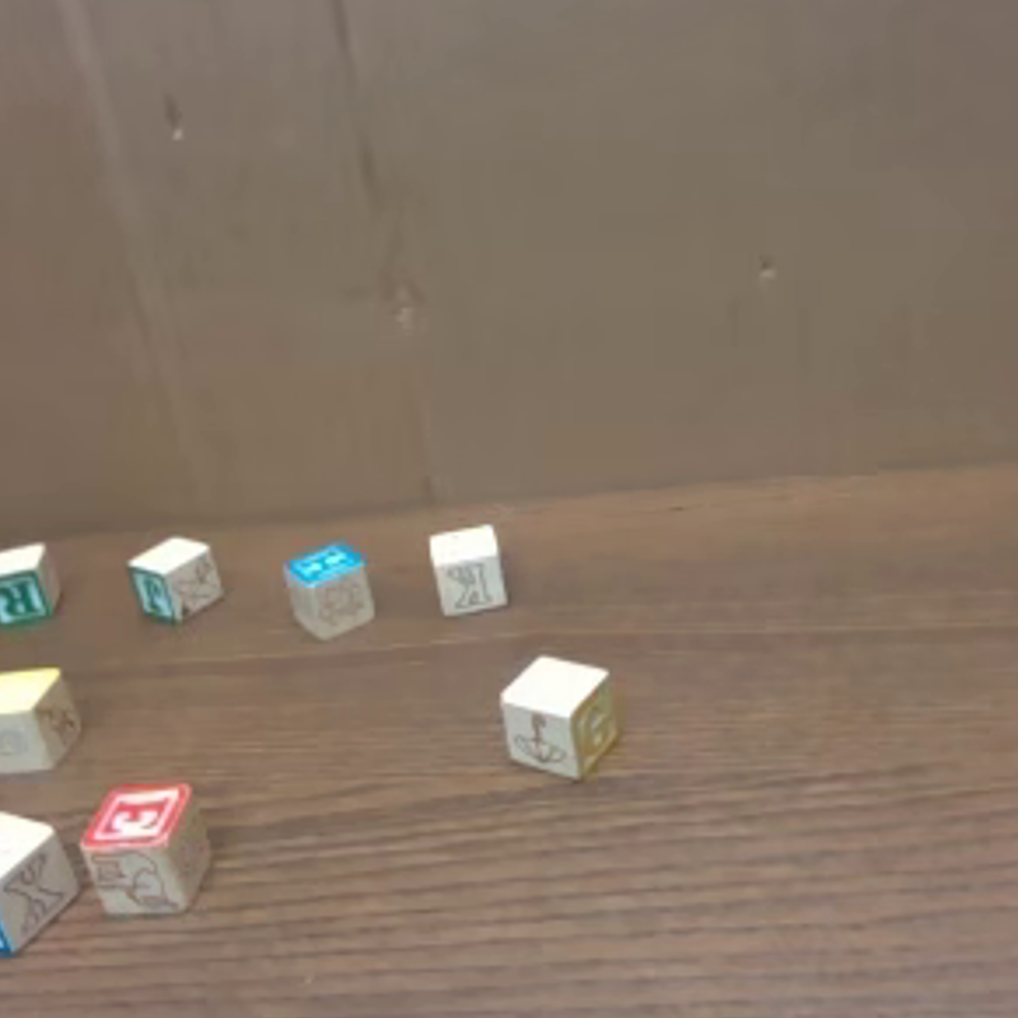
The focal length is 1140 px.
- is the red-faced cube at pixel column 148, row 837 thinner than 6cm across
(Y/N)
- Y
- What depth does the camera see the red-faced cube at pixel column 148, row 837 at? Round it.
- 0.37m or so.
